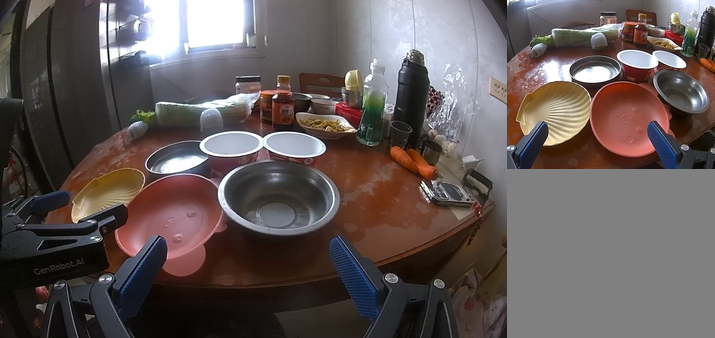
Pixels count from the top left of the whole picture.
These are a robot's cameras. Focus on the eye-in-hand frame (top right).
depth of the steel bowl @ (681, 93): 27.4 cm
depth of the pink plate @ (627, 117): 21.4 cm
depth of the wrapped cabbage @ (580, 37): 44.8 cm
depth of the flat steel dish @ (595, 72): 33.4 cm
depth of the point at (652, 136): 10.1 cm
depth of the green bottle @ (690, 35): 43.2 cm
